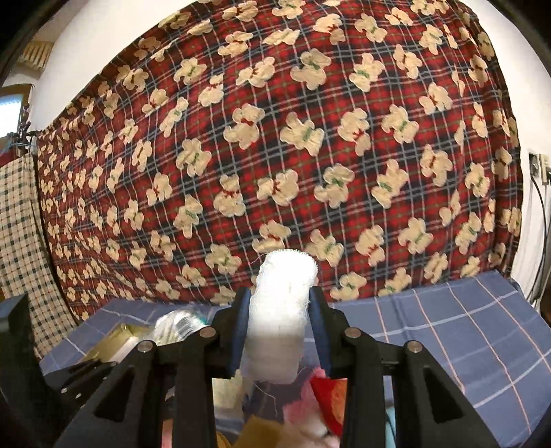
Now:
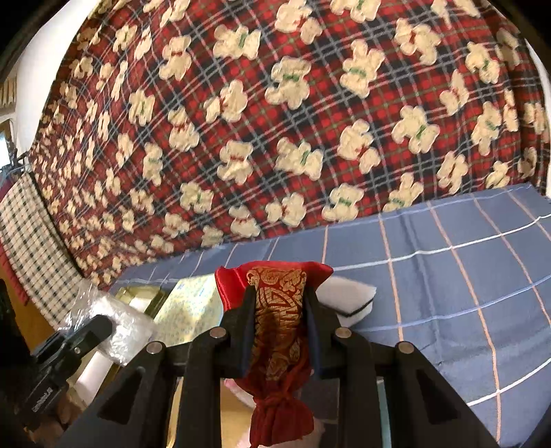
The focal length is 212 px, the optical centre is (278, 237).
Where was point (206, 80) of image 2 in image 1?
[266, 160]
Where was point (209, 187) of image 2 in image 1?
[238, 255]
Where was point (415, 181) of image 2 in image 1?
[407, 274]
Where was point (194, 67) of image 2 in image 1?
[260, 142]
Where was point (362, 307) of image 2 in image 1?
hidden
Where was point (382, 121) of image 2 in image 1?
[393, 227]
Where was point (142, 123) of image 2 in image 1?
[190, 174]
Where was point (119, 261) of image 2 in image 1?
[105, 288]
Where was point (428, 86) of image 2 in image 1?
[433, 203]
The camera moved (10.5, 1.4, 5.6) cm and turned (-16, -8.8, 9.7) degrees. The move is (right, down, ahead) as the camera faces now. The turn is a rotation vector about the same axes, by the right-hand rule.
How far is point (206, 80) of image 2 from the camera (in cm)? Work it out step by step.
In image 1: (266, 160)
Lens distortion: too large to triangulate
Depth ≈ 23.3 cm
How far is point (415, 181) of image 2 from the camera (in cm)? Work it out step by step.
In image 1: (407, 274)
Lens distortion: too large to triangulate
Depth ≈ 27.2 cm
